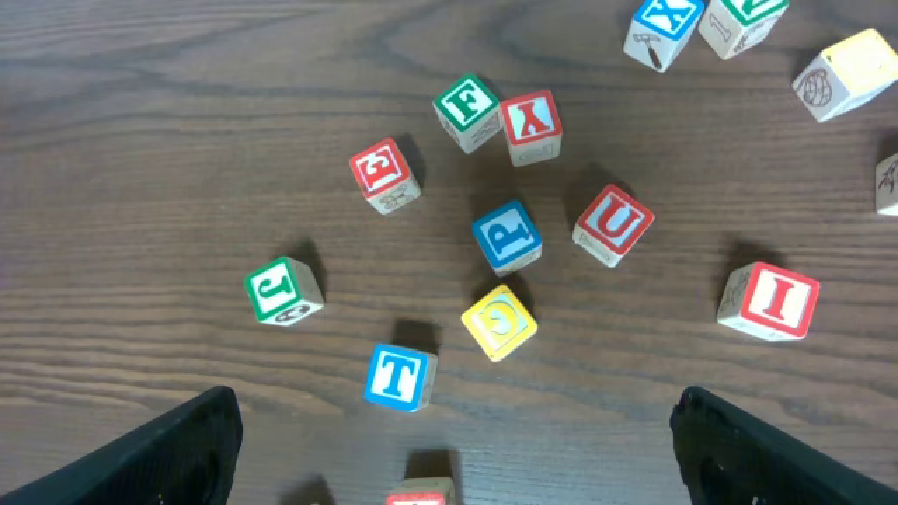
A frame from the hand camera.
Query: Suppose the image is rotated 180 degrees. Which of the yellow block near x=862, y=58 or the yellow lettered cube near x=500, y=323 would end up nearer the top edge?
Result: The yellow lettered cube.
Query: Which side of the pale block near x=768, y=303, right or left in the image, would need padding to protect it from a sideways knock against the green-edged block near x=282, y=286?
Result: Left.
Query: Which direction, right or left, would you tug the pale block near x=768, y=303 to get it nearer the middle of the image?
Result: Left.
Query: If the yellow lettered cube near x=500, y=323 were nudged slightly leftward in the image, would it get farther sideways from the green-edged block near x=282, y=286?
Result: No.
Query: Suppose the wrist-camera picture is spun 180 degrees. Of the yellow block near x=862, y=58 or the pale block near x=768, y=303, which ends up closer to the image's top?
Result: The pale block.
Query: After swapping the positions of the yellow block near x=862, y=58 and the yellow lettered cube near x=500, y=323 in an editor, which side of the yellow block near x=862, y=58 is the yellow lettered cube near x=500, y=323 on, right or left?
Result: Right.
